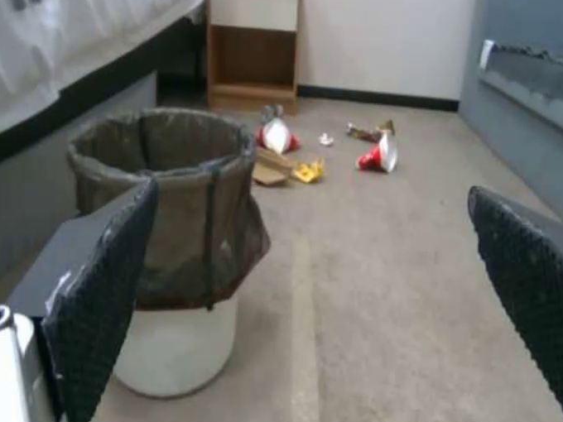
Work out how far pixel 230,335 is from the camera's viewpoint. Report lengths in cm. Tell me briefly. Pixel 230,335 lies at roughly 57.6 centimeters from the camera.
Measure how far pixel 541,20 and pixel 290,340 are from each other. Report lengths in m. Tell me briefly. The direct distance between pixel 541,20 and pixel 290,340 works out to 1.552 meters.
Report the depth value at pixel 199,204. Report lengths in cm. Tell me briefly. From the viewpoint of this photo, pixel 199,204 is 45.3 centimeters away.
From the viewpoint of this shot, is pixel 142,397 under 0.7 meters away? Yes
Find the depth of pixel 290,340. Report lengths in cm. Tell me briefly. The z-distance from the camera to pixel 290,340 is 64.9 centimeters.
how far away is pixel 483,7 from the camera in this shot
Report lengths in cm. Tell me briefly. The estimated depth of pixel 483,7 from the camera is 166.5 centimeters.
